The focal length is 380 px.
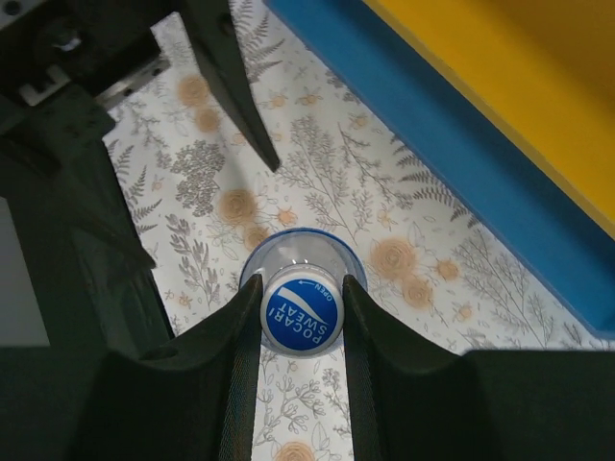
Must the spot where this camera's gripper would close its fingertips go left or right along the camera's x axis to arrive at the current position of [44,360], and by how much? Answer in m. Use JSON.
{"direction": "left", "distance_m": 0.022}

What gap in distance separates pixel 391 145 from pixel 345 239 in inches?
4.50

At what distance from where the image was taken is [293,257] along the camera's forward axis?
0.550 feet

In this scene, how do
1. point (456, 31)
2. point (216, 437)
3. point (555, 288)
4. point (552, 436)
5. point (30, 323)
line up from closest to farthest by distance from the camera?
point (552, 436), point (216, 437), point (456, 31), point (555, 288), point (30, 323)

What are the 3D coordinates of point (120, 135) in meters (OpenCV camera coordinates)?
(-0.210, -0.111, 0.420)

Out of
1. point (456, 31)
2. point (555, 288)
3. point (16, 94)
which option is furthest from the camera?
point (555, 288)

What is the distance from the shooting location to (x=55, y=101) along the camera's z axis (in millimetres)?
168

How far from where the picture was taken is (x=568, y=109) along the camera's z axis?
25.6 cm

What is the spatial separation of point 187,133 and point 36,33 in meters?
0.269

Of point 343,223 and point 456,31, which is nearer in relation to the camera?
point 456,31

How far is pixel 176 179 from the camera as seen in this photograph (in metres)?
0.410

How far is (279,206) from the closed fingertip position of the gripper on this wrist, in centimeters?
25.8

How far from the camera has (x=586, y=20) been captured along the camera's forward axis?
265 mm

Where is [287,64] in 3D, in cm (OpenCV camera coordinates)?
(-2.3, -19.3, 42.7)

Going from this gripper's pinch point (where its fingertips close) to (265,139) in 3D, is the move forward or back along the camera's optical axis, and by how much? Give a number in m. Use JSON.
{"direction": "forward", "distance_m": 0.055}

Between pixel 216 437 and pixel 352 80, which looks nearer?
pixel 216 437

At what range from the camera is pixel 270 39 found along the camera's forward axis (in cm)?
43.3

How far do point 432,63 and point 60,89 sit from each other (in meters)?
0.238

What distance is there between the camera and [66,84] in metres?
0.169

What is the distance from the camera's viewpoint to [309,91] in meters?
0.420

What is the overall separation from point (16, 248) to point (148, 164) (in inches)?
6.57

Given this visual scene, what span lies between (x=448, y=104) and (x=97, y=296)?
1.387 ft

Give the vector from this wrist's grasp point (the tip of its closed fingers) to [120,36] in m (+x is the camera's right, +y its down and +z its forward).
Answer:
(-0.081, -0.107, 0.015)

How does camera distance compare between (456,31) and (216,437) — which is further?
(456,31)

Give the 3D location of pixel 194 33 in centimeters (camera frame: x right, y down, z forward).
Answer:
(-5.1, -9.1, 16.9)

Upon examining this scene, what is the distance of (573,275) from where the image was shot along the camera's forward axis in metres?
0.366

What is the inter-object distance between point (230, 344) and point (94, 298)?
37.4cm
